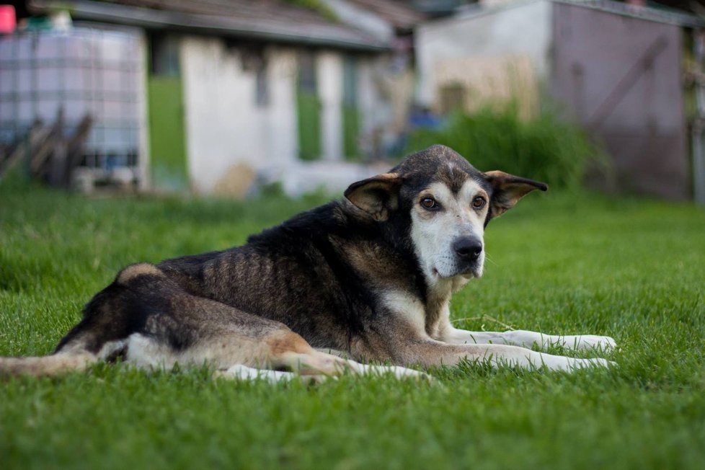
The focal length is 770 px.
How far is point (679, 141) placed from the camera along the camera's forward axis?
17.2m

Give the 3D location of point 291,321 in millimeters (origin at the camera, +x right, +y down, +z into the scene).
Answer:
(-356, 508, 4496)

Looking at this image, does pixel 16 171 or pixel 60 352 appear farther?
pixel 16 171

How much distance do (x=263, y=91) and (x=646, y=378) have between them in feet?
57.0

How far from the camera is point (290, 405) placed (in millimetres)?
3297

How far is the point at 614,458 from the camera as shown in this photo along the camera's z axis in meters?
2.63

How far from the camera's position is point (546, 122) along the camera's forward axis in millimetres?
15562

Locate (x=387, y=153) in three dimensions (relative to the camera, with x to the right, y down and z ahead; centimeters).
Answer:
(101, -236, 2223)

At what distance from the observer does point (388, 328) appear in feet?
14.9

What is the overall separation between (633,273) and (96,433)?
5.76m

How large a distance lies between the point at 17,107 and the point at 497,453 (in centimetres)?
1570

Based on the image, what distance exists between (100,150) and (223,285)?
514 inches

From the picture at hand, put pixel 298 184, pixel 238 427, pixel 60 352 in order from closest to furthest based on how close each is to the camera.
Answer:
pixel 238 427, pixel 60 352, pixel 298 184

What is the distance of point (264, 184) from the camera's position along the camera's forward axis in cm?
1725

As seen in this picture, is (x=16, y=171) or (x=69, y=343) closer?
(x=69, y=343)

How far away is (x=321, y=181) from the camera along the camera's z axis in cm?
1670

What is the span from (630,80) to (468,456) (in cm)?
1662

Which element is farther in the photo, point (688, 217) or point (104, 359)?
point (688, 217)

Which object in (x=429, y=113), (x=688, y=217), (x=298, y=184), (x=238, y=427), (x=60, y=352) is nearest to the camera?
(x=238, y=427)

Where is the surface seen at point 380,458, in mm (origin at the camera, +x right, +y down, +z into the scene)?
(95, 769, 2645)

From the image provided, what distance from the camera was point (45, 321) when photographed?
5.32m

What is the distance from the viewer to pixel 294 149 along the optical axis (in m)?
20.8

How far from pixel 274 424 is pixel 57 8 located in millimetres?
14263
